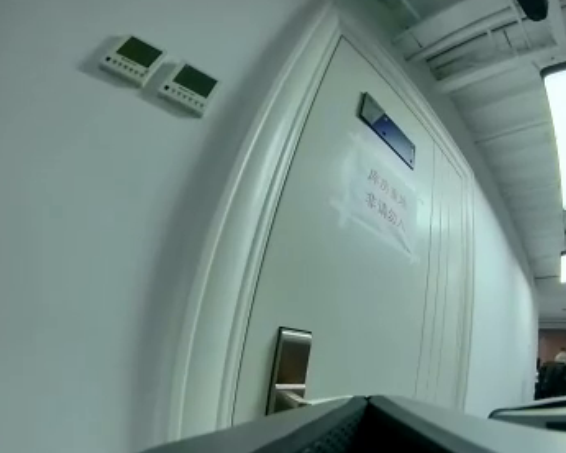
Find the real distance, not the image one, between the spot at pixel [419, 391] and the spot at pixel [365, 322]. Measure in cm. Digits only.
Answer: 35.9
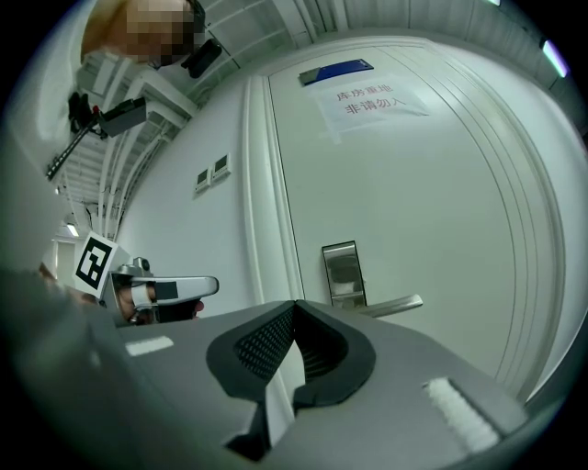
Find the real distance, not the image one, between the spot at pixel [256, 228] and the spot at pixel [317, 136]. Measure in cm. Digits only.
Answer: 29.4
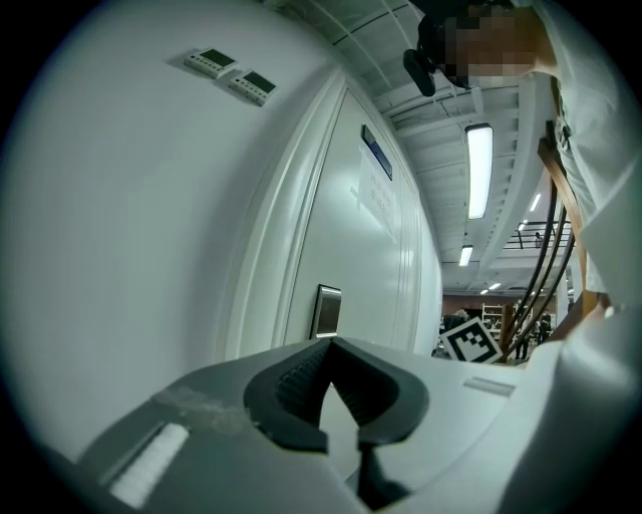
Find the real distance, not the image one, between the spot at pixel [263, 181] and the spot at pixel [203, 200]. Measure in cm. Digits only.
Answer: 9.6
